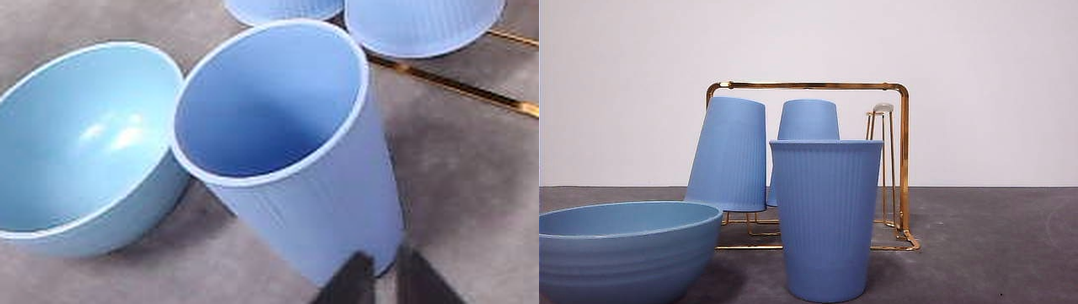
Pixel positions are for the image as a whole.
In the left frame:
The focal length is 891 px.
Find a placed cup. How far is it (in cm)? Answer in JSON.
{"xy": [288, 139], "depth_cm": 40.8}
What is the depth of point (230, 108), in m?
0.383
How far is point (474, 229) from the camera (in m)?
0.409
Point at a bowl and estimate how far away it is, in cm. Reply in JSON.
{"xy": [72, 152], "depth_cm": 49.1}
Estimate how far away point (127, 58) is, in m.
0.479
